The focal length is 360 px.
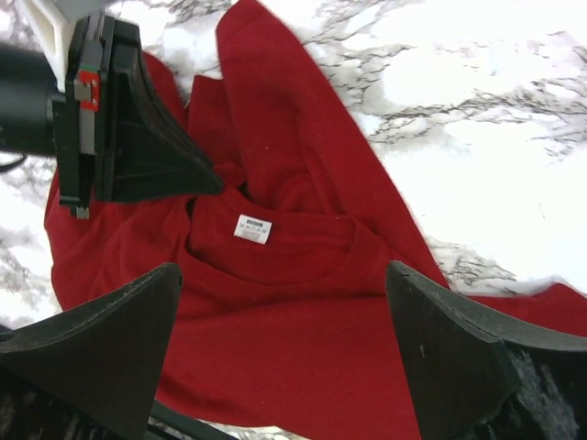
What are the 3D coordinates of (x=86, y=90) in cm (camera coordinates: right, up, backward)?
(-9.5, 6.0, -16.2)

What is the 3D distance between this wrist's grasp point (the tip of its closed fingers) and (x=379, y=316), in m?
0.132

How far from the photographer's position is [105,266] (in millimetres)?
355

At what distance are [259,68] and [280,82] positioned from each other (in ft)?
0.074

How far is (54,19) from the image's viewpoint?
5.66 inches

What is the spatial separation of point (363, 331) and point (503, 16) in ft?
0.779

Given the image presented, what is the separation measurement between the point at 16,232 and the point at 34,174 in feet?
0.241

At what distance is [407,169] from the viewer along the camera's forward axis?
0.267 m

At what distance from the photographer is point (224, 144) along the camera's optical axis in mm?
303

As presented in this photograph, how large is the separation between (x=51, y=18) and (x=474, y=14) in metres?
0.254

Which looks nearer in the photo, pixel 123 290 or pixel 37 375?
pixel 37 375

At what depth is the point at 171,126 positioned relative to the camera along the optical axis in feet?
0.757

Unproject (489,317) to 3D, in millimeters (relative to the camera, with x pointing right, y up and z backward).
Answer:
(46, -23, -85)

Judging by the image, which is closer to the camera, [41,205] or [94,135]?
[94,135]

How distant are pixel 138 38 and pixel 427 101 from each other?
0.635 feet

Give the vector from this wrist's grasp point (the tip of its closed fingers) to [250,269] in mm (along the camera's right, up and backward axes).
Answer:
(-30, -19, -139)

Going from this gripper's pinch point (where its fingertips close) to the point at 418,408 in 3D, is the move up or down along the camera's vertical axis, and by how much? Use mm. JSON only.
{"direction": "down", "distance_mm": 39}

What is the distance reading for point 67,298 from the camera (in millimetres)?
360

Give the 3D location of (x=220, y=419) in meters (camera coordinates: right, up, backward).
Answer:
(-0.064, -0.168, -0.305)

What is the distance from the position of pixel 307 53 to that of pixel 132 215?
0.647 feet

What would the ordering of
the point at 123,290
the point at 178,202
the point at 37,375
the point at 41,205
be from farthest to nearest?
the point at 41,205
the point at 178,202
the point at 123,290
the point at 37,375

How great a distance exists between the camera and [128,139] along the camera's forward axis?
0.210 meters

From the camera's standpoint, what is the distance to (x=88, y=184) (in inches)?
8.37

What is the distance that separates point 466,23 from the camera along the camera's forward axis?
0.249 meters

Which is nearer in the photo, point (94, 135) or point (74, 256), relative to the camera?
point (94, 135)

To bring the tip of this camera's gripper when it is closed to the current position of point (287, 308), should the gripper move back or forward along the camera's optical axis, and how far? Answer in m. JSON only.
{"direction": "forward", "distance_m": 0.117}

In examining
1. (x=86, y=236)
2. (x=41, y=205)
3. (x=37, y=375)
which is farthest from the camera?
(x=41, y=205)
